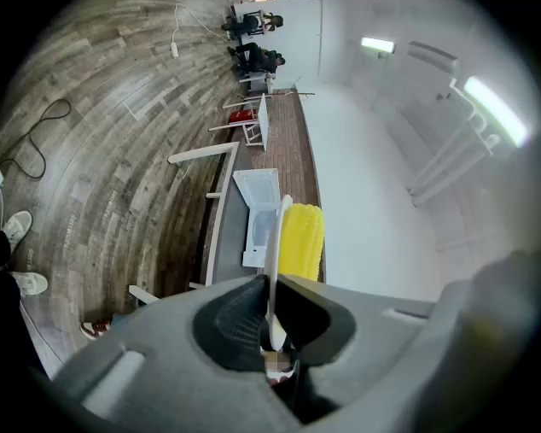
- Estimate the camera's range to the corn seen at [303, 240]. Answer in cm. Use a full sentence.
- The distance from the camera to the corn seen at [303, 240] comes out to 13.2 cm.
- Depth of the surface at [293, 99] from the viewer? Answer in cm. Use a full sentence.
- Measured from the camera, the surface at [293, 99] is 239.5 cm away.
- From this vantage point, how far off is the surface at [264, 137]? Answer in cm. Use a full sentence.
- The camera is separated from the surface at [264, 137] by 166.9 cm.
